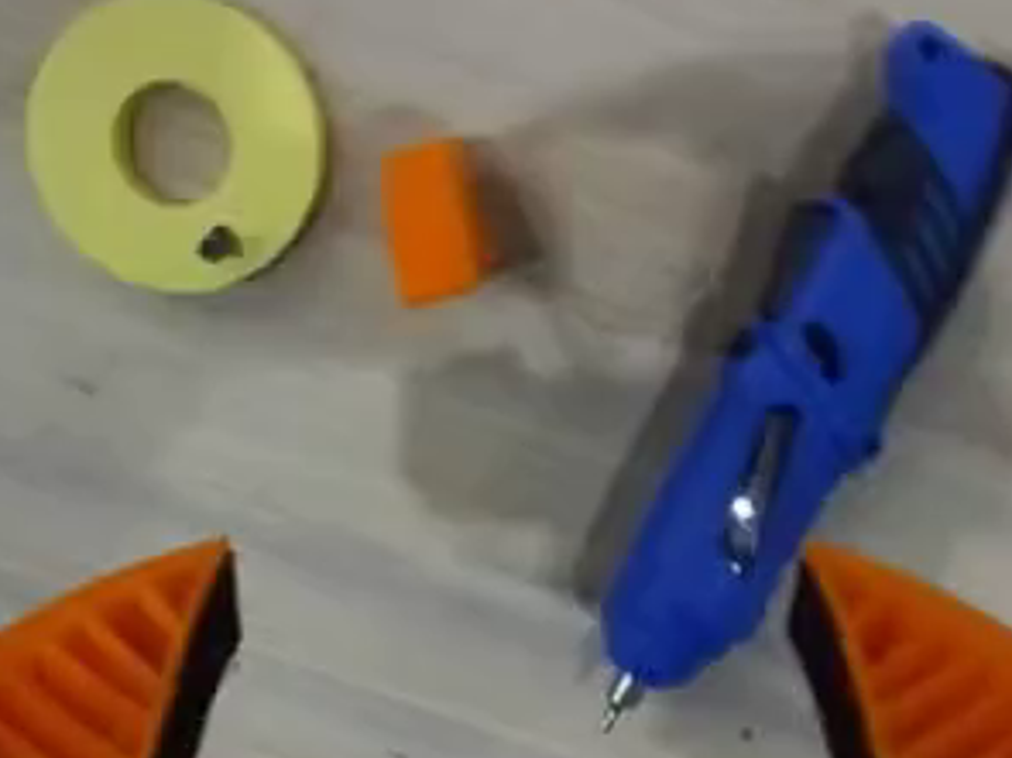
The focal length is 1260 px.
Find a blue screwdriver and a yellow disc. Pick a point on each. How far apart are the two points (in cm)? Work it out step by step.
Blue screwdriver: pixel (879, 255), depth ≈ 35.1 cm
Yellow disc: pixel (145, 39), depth ≈ 36.7 cm
Offset across the image ≈ 22.0 cm
Depth offset = 36.7 - 35.1 = 1.6 cm
Distance = √(offset across the image² + depth offset²) = √(22.0² + 1.6²) = 22.1 cm
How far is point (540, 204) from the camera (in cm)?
38.9
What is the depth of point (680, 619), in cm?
37.9
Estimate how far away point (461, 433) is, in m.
0.411
